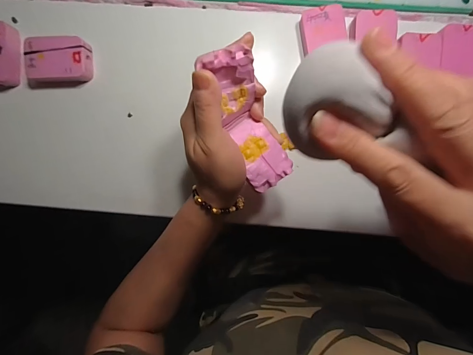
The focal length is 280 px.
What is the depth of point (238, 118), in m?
0.226
